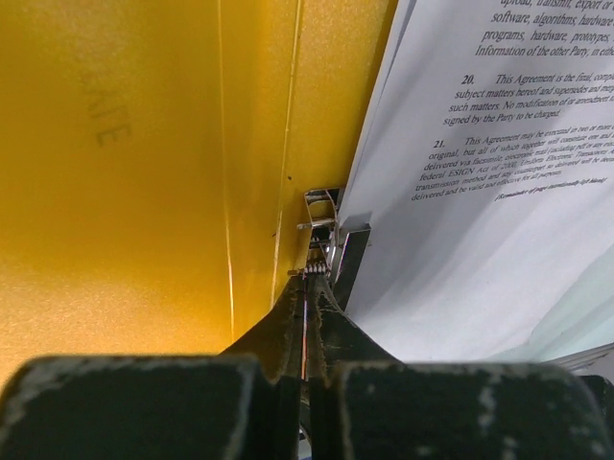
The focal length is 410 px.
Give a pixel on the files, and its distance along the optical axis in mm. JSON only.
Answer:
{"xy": [525, 144], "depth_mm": 153}

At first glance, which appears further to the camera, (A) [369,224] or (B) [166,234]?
(A) [369,224]

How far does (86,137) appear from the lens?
0.274ft

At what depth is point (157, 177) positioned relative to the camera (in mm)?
100

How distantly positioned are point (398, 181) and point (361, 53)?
0.051 metres

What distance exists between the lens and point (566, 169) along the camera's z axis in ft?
0.595

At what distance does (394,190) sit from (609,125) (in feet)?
0.341

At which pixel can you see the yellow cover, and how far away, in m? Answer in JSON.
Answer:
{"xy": [92, 192], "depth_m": 0.094}

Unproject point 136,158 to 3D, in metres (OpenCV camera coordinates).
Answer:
(-0.039, -0.016, 0.094)

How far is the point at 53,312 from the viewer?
0.114 metres

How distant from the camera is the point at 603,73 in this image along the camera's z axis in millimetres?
142

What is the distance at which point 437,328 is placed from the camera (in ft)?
0.839

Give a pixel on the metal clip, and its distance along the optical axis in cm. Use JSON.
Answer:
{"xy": [323, 225], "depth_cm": 13.7}

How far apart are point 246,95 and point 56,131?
0.040 meters

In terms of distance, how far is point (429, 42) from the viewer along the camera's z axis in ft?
0.338

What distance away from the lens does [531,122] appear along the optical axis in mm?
145

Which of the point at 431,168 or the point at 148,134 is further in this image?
the point at 431,168

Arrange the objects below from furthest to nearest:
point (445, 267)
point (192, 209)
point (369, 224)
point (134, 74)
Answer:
point (445, 267)
point (369, 224)
point (192, 209)
point (134, 74)

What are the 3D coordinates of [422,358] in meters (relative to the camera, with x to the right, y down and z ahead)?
(0.081, 0.090, 0.286)

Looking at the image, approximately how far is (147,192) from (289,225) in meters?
0.048
